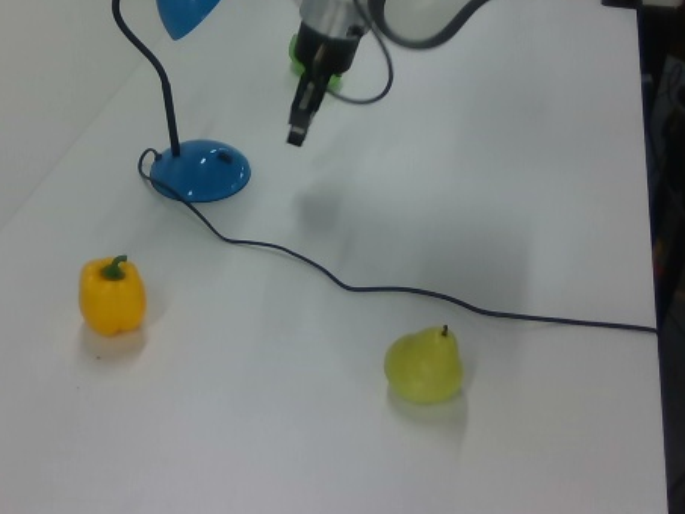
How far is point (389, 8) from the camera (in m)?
0.93
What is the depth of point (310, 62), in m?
1.10
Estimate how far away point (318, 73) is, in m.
1.10
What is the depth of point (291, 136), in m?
1.19
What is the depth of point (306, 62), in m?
1.10
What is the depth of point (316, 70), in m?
1.10
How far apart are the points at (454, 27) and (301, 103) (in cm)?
23.1
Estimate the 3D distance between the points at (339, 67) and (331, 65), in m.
0.01
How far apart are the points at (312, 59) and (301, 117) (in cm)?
7.3
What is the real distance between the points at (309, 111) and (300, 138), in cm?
8.2
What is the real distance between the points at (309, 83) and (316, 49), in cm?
4.8
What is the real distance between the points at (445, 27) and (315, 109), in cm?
25.7
